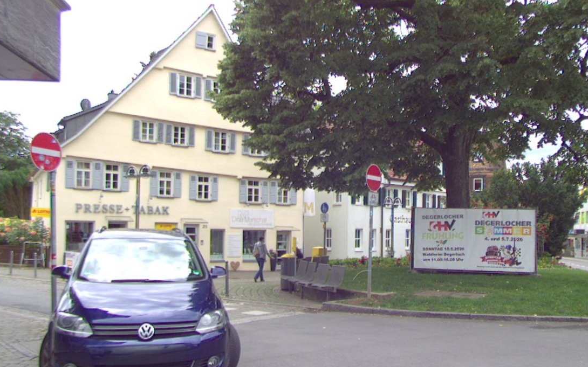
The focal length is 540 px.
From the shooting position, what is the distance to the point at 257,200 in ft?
96.7

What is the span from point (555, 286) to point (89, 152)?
68.4ft

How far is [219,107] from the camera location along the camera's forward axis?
18.4 metres

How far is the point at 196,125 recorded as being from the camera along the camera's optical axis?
91.3ft

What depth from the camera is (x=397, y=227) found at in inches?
1389

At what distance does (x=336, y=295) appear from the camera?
42.6ft

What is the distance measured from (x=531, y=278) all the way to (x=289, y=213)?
59.7 ft

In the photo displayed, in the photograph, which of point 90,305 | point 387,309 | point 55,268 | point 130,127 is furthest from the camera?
point 130,127

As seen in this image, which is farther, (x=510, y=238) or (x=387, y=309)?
(x=510, y=238)

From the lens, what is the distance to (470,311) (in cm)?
990

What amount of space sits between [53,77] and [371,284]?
9.11 metres

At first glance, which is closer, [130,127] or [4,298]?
[4,298]

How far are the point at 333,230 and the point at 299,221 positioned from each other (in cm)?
335

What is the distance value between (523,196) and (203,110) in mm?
18627

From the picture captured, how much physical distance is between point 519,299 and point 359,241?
73.8 feet

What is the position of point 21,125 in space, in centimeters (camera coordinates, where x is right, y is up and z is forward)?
(-2426, 488, 4886)

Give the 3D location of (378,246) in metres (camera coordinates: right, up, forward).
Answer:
(5.41, -3.89, 33.81)

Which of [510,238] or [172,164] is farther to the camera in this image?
[172,164]

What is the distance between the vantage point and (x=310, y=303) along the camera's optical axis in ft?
39.3

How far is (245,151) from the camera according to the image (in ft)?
94.9

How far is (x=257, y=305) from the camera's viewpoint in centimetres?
1193

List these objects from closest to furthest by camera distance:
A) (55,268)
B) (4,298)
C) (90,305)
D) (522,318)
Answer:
(90,305)
(55,268)
(522,318)
(4,298)

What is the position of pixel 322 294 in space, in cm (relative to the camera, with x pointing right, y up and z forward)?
(75, -274, 1355)
